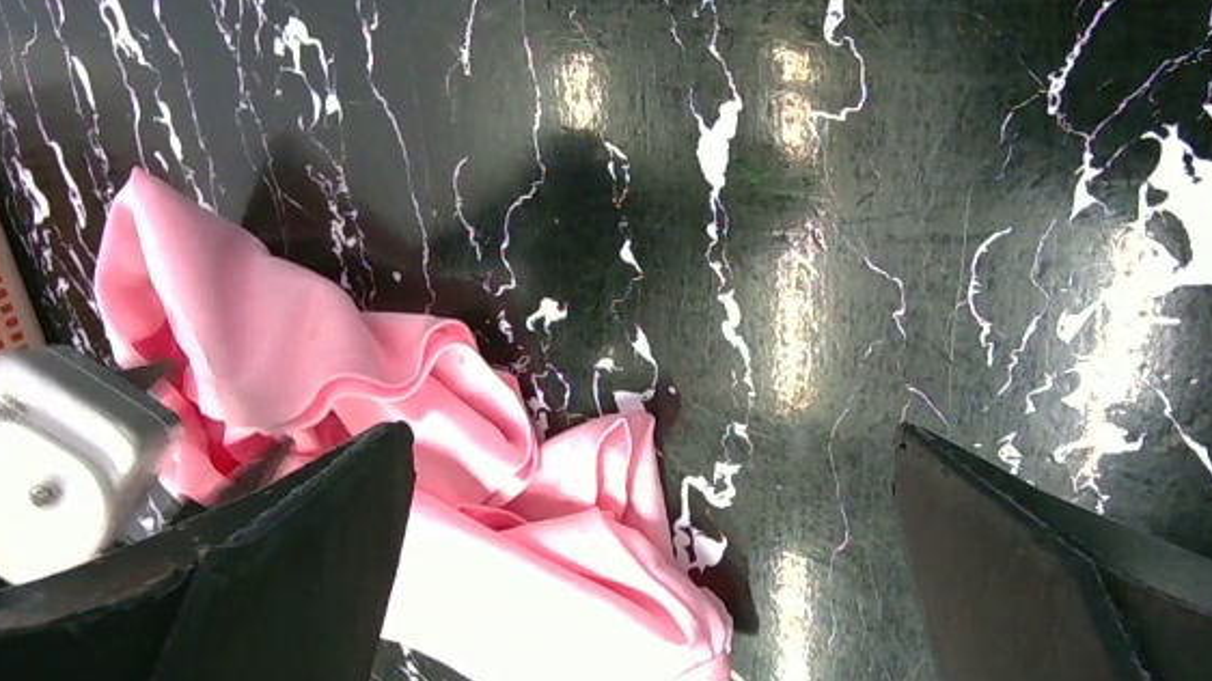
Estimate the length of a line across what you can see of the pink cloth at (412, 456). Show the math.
True size ≈ 32.8 cm
Opposite edges: (101, 253), (728, 664)
Size in the image = sqrt((728 - 101)^2 + (664 - 253)^2) = 750 px
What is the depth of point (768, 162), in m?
0.248
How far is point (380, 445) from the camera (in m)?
0.134
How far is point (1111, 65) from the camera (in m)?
0.192
